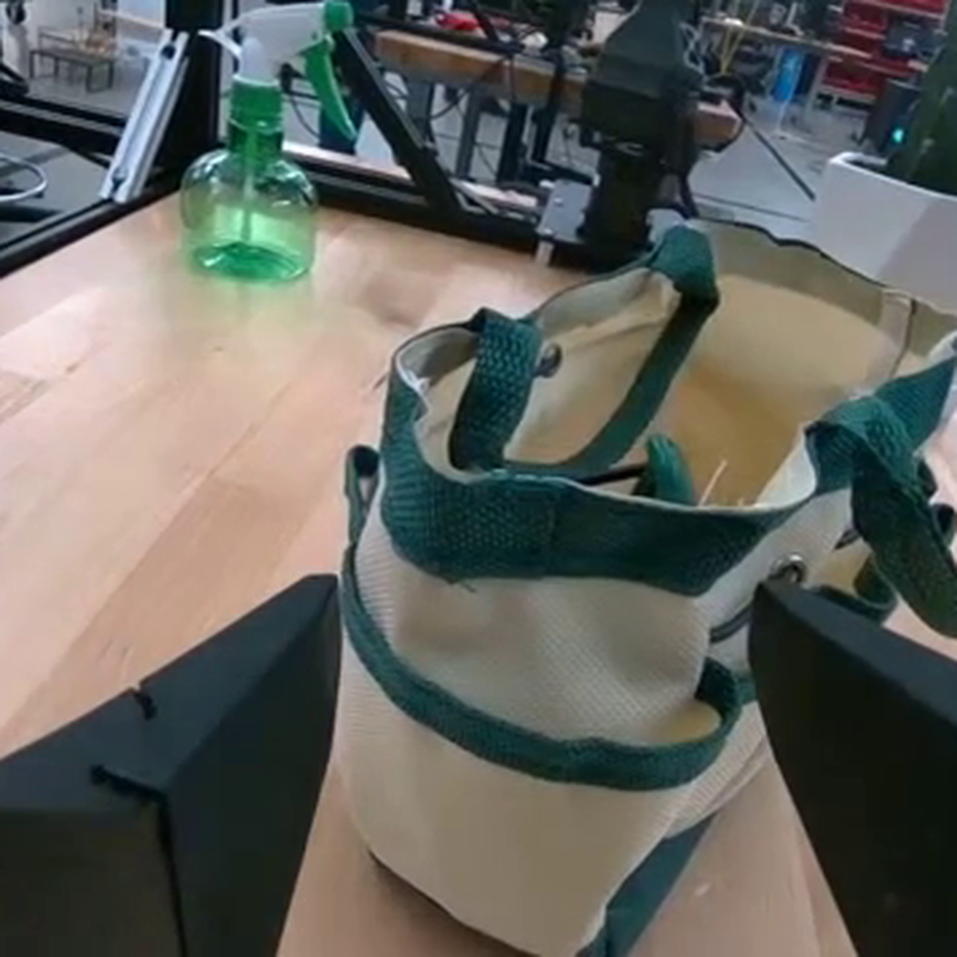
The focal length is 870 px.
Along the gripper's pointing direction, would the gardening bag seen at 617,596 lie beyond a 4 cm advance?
no
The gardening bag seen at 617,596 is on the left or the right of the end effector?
right
